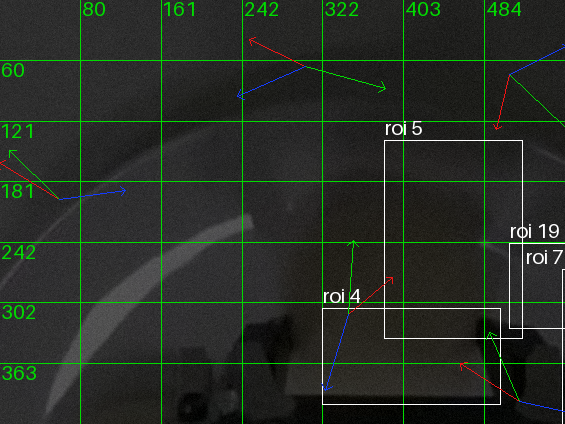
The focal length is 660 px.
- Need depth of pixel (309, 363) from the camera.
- 23.7 centimetres
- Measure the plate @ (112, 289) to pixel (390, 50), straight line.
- 13.9 centimetres
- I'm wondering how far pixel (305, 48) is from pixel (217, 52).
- 3.4 centimetres
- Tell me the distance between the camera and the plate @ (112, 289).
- 25.5 centimetres
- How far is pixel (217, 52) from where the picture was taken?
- 25.7 centimetres
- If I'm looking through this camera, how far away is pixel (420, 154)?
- 23.6 centimetres
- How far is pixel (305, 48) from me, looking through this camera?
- 25.4 centimetres
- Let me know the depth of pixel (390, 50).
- 25.0 centimetres
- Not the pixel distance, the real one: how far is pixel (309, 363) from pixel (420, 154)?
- 8.5 centimetres
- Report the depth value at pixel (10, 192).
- 27.1 centimetres
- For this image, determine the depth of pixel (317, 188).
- 24.2 centimetres
